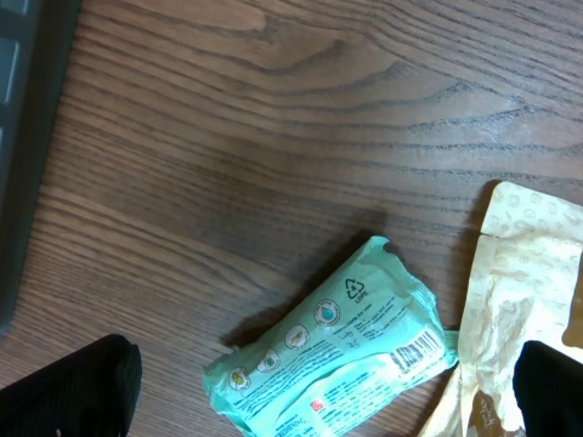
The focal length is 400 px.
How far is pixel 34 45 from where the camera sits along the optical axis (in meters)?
0.182

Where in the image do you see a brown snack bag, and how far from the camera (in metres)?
(564, 316), 0.161 metres

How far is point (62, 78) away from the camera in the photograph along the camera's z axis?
0.217 metres

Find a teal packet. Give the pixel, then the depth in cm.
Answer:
[327, 358], 19.6 cm

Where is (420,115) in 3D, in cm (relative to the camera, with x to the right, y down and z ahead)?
(6.4, -5.1, 19.0)

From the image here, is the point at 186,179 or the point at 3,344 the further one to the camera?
the point at 3,344

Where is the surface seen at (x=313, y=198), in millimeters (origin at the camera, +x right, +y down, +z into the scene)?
(12, -11, 208)

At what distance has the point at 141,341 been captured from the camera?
0.803 feet

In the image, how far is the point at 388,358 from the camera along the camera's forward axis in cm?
19.6

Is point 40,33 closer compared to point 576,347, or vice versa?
point 576,347

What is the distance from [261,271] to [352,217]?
0.193ft

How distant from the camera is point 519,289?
167mm

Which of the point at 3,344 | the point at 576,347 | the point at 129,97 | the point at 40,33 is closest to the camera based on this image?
the point at 576,347

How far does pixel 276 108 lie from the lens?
0.202m

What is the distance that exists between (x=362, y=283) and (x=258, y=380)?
73 mm

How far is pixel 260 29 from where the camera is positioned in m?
0.196

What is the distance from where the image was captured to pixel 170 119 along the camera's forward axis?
0.214 meters

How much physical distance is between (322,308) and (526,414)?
0.109 metres

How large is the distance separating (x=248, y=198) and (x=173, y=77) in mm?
73
